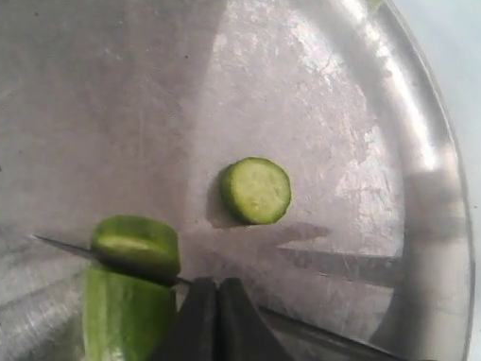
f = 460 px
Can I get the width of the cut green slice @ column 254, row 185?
Around 2.1 centimeters.
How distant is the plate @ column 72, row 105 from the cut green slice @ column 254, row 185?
Around 5.5 centimeters.
